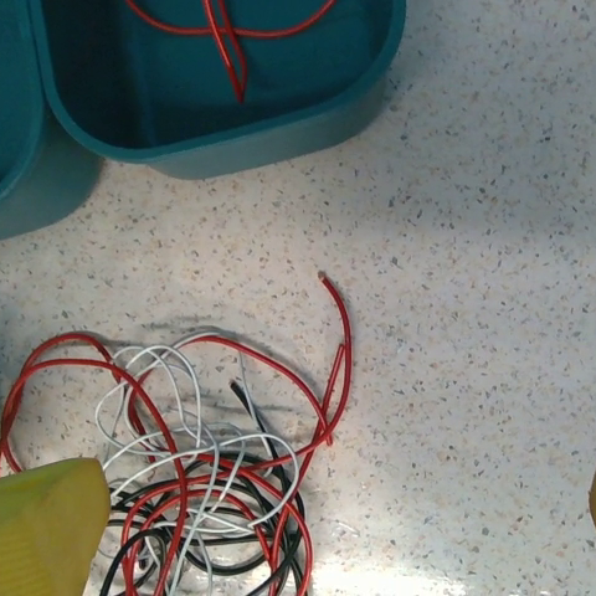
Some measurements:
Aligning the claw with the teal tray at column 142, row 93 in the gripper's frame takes 11.6 cm to the left and 5.8 cm up.
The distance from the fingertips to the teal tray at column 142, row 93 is 26.5 cm.
